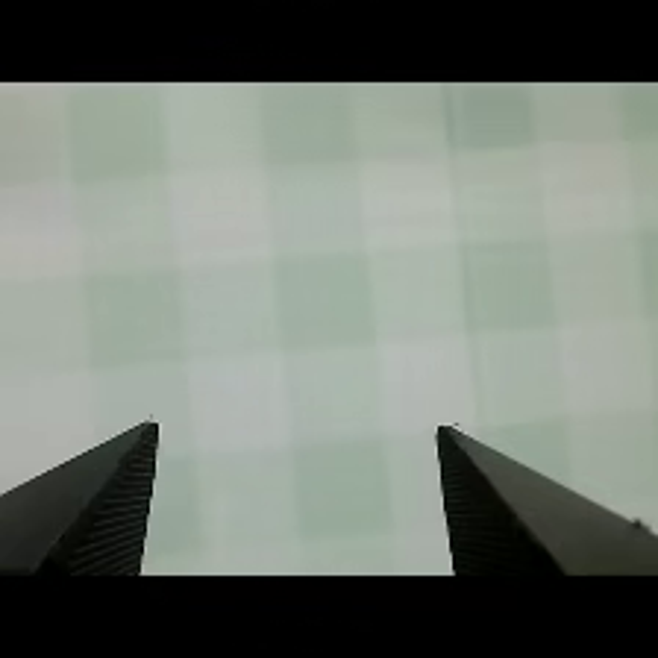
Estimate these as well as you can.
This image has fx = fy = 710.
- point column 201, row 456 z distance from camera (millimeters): 292
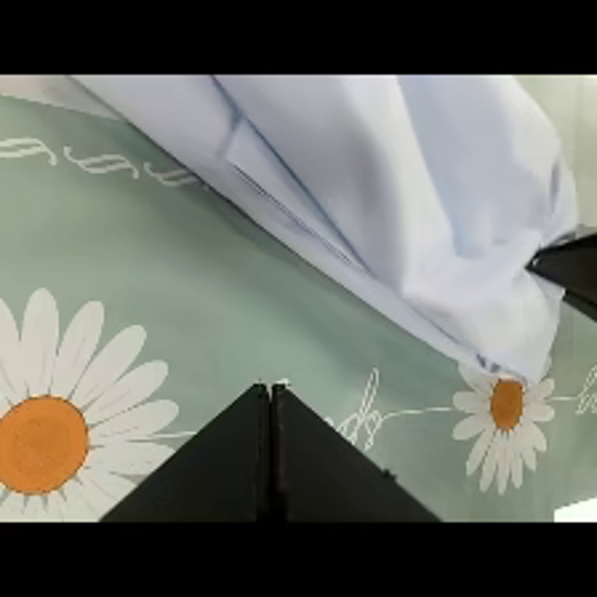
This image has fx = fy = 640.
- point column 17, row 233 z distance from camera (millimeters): 245
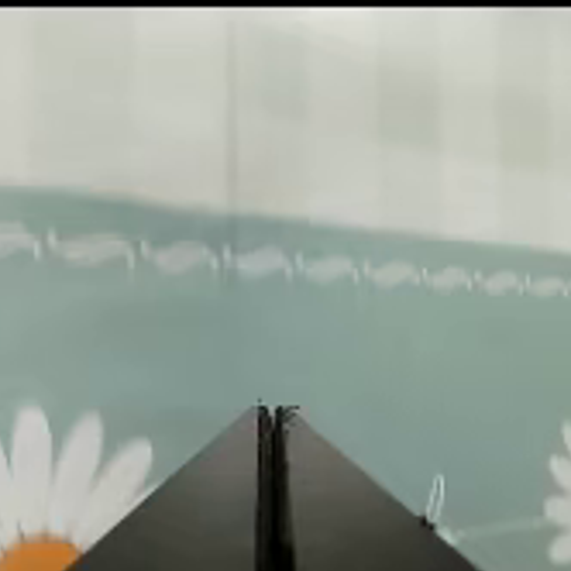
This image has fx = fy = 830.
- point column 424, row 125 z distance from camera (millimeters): 395
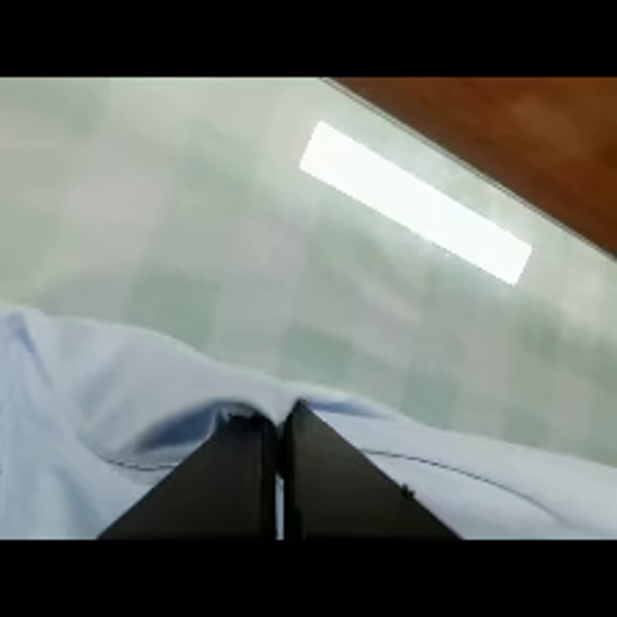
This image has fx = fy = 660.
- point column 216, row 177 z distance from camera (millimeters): 319
